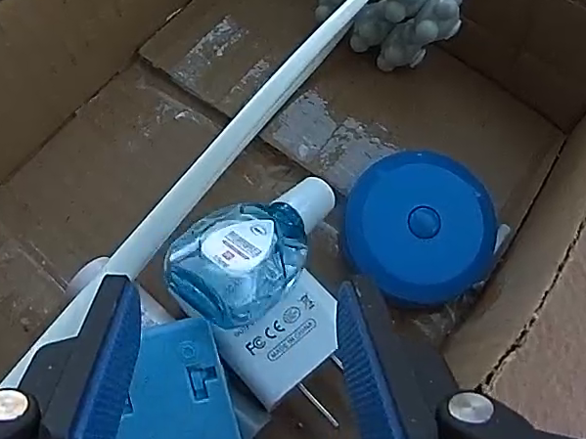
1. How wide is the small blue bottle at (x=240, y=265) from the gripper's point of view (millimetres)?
Roughly 28 millimetres.
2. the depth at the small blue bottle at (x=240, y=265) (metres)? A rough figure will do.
Roughly 0.15 metres.
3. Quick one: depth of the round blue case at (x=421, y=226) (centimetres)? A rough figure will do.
Roughly 18 centimetres.
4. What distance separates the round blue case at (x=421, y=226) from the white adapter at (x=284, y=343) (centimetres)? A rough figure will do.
Roughly 6 centimetres.
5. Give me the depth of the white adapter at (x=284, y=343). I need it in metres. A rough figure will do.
Roughly 0.16 metres.
